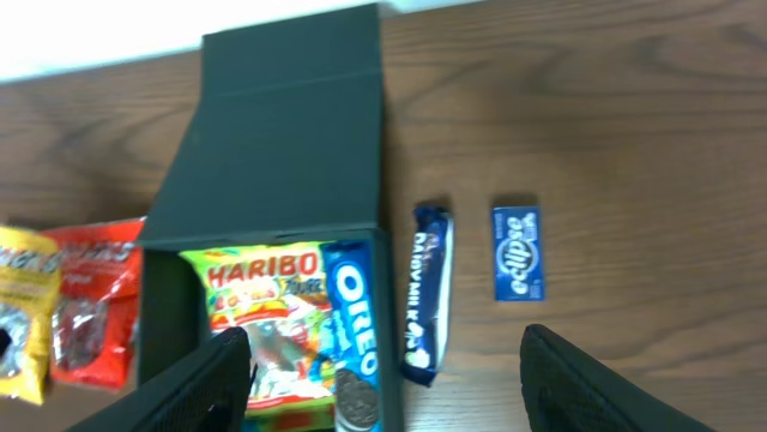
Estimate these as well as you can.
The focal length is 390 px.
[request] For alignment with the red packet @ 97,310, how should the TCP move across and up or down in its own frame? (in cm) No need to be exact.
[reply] 27 cm to the left, 16 cm down.
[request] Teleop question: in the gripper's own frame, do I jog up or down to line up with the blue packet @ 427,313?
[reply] Down.
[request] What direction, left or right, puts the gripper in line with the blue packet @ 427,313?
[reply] Right.
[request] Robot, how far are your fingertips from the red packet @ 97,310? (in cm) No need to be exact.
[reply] Approximately 38 cm.
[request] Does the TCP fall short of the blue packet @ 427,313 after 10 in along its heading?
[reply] No.
